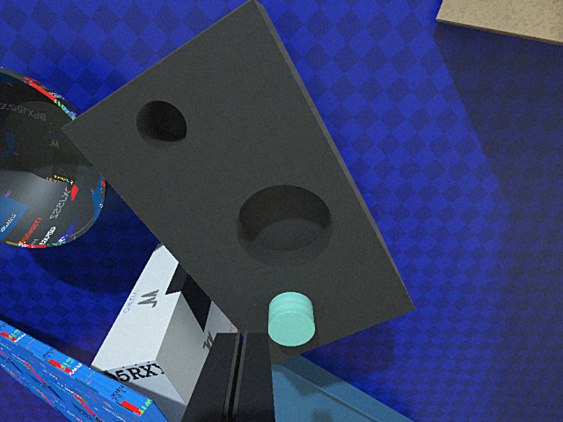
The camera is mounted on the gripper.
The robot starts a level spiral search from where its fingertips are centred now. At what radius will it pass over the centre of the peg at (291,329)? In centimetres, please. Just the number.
3.8

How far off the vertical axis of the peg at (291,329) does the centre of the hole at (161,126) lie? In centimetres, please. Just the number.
9.7

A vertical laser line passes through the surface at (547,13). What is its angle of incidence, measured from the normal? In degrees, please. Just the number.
52

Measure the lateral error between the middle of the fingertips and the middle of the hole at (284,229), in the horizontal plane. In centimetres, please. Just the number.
1.4

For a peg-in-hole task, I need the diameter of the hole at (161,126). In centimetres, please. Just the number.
1.7

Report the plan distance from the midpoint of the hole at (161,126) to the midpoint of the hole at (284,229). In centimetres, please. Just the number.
6.0

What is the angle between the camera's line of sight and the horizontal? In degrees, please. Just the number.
61

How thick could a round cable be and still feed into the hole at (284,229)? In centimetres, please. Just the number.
4.0

